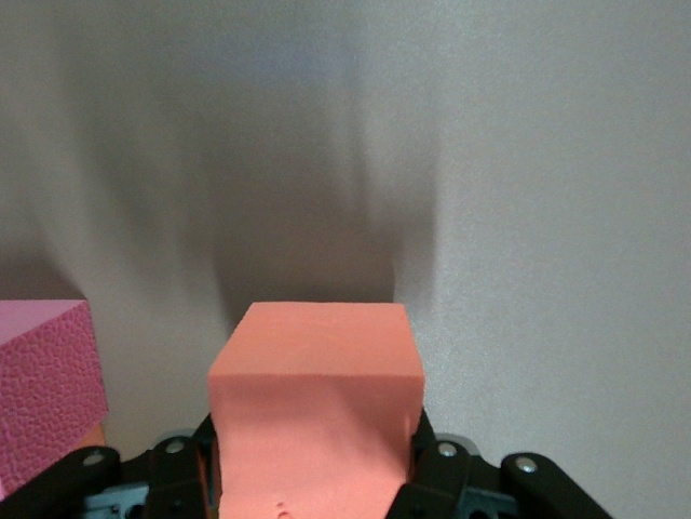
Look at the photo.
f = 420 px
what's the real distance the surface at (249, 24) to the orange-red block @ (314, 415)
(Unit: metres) 0.142 m or so.
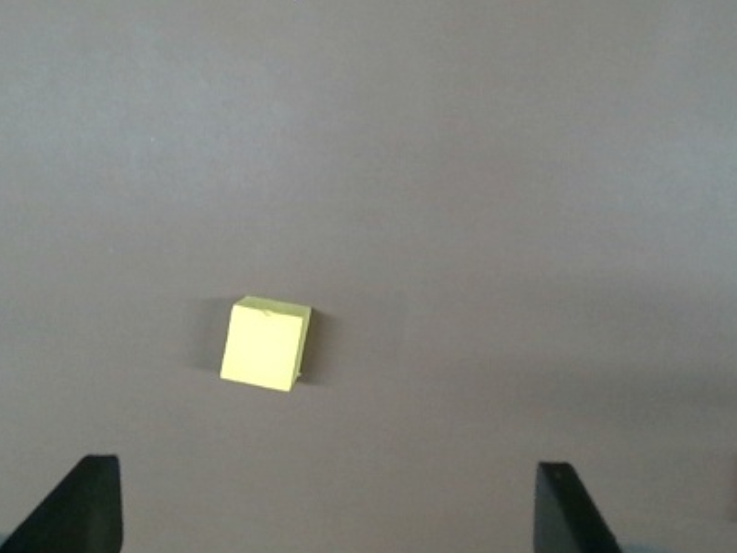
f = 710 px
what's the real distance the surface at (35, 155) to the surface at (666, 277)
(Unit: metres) 0.579 m or so.
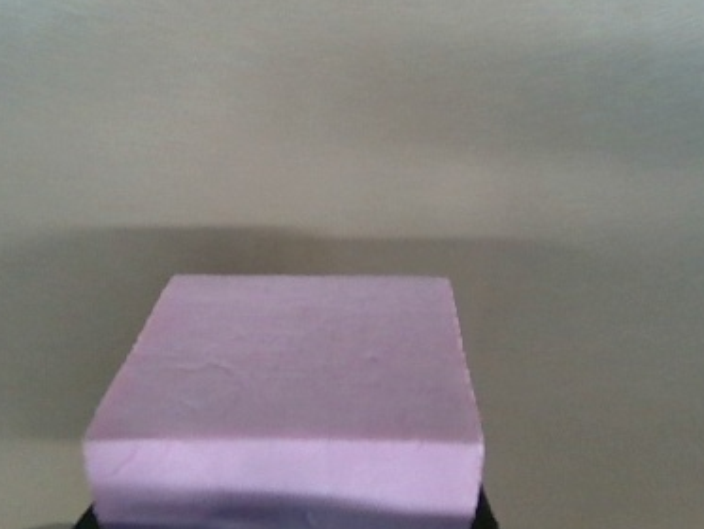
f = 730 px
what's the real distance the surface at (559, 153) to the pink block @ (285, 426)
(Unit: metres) 0.139 m or so.
